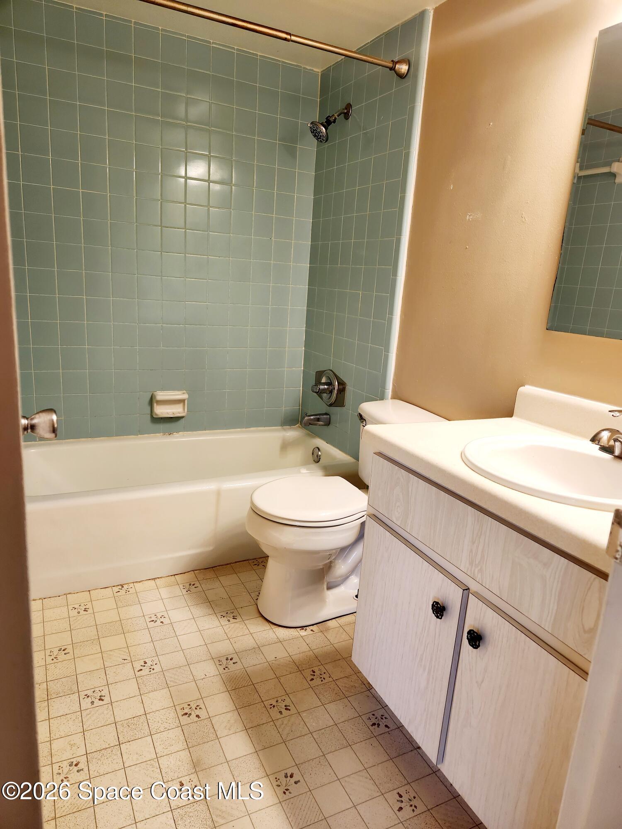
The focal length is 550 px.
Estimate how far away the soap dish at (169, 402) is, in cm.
266.9
